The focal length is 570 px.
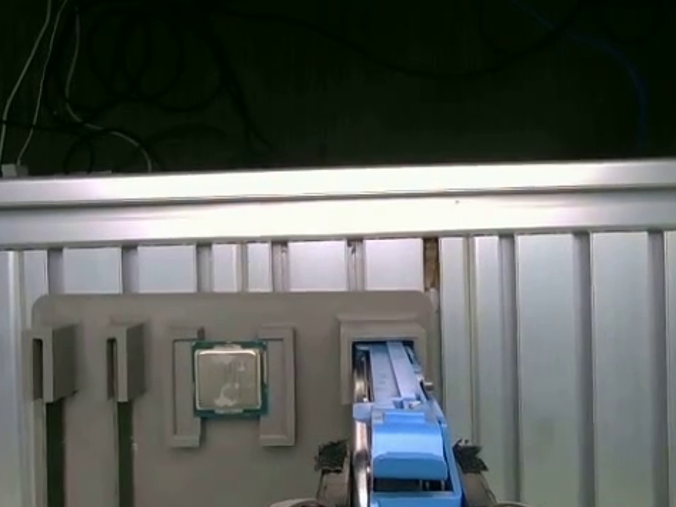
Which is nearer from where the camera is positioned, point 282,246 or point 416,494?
point 416,494

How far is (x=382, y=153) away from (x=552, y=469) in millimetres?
881

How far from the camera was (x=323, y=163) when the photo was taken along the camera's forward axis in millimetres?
1122

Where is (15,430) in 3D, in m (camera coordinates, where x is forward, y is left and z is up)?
(0.301, 0.171, -0.094)

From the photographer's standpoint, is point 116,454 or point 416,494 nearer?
point 416,494

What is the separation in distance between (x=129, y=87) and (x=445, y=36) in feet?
2.092

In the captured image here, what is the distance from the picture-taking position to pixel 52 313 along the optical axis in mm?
290

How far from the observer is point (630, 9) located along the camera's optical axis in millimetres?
1099

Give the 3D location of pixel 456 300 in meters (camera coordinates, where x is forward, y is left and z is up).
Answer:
(0.296, -0.062, -0.025)

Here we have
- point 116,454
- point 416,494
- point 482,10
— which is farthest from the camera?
point 482,10

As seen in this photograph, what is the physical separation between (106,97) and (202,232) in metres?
0.972

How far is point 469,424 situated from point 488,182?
0.128m

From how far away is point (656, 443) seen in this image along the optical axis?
29.5 centimetres

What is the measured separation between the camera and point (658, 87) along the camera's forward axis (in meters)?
1.106

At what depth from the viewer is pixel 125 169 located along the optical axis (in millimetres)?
1134

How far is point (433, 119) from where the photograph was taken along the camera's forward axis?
1115 millimetres

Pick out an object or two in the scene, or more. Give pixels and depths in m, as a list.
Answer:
- processor chip [229,379]: 0.279 m
- grey fixture plate [310,324]: 0.289 m
- disk [402,476]: 0.129 m

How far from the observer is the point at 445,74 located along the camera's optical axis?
3.645ft
